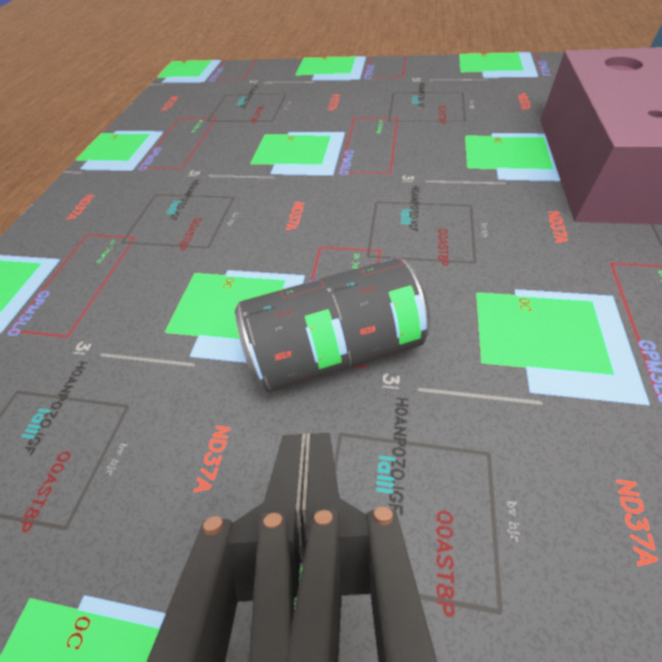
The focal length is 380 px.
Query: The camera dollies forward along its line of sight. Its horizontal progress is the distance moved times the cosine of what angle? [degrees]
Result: 54
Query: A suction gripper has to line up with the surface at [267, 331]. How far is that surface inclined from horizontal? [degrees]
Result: 25
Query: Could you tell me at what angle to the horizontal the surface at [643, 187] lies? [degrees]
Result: 90
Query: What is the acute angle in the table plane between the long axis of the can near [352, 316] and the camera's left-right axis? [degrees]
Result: 17
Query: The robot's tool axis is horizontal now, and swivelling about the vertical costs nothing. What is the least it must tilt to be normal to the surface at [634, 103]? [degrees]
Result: 90
